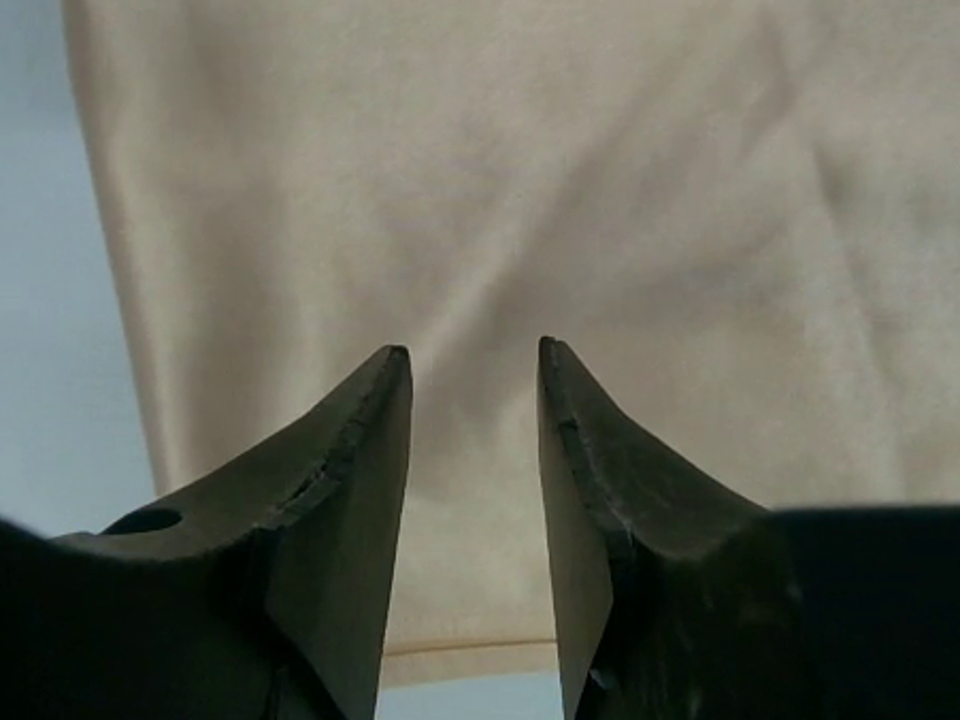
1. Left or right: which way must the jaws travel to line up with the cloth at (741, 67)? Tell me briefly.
The cloth at (741, 67) lies to the gripper's right.
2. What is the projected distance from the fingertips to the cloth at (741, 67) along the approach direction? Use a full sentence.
Counting only the direction the gripper points, the cloth at (741, 67) is ahead of the jaw tips by 62 mm.
